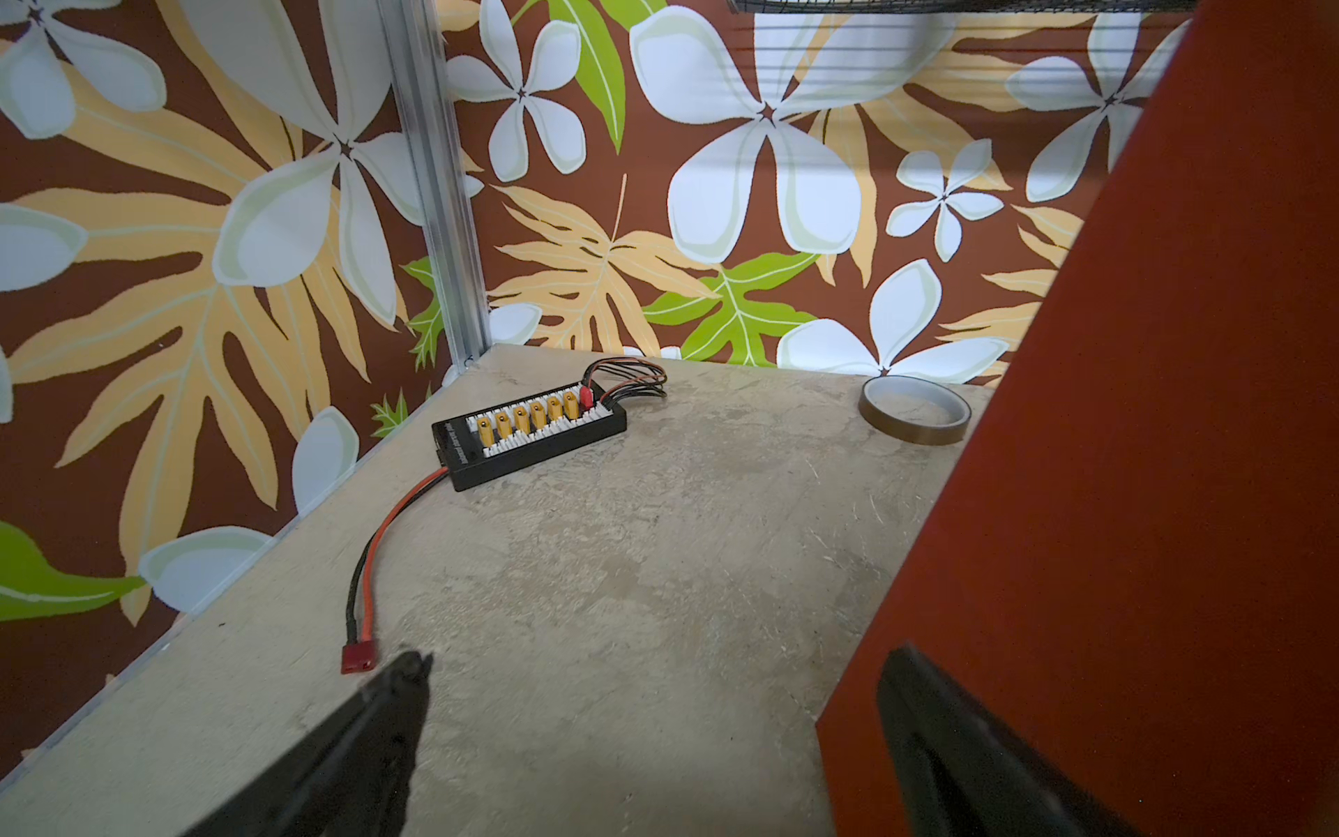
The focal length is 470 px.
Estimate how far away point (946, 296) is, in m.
0.469
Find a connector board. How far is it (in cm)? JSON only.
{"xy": [490, 443], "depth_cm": 35.0}
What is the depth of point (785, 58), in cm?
39.8
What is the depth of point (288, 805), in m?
0.060
